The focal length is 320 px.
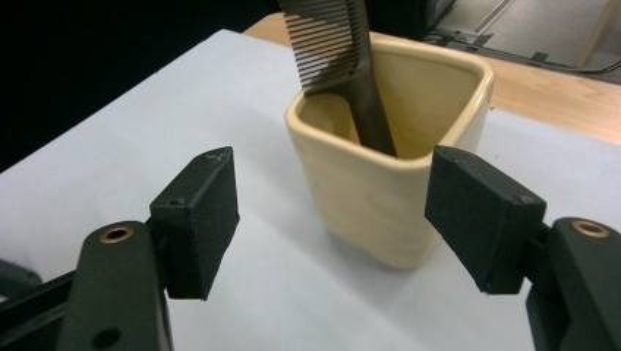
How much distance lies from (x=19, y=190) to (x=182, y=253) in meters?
0.39

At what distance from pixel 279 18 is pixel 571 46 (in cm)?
140.8

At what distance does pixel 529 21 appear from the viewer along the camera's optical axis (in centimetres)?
146.7

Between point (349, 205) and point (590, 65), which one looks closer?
point (349, 205)

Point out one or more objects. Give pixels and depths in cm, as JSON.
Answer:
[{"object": "cup", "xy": [391, 182], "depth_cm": 13.4}, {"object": "dark comb", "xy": [344, 60], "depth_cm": 17.3}]

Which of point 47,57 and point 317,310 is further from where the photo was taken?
point 47,57

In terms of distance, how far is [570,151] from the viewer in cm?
23.9

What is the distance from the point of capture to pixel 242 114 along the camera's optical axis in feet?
1.14

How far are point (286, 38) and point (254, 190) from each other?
0.29 m

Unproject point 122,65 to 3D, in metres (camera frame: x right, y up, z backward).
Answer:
(-0.495, 0.291, -0.834)

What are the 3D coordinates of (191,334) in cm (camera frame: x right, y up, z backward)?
(-7.9, -10.6, -21.1)

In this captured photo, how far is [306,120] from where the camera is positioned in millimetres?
172

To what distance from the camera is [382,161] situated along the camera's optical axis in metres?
0.13

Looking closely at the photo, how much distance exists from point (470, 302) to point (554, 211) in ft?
0.29

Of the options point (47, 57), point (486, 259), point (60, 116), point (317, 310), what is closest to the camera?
point (486, 259)

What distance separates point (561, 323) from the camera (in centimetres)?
6.4

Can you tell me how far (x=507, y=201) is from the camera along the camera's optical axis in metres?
0.07

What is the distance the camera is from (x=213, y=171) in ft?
0.28
